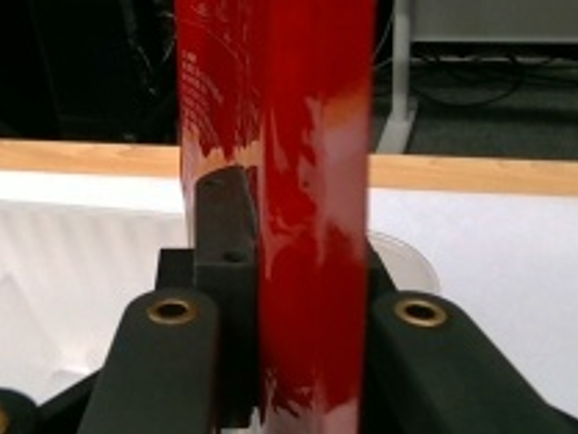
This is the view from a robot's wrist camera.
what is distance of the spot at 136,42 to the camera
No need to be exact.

1.60 m, roughly.

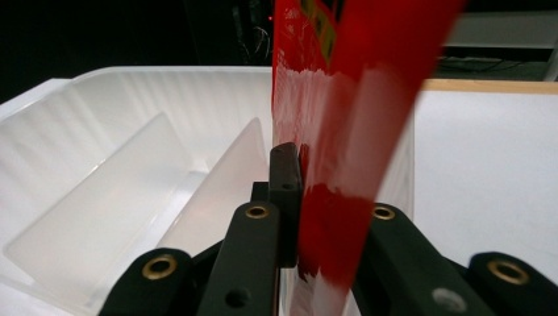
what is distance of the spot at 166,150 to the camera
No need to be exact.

0.22 m, roughly.

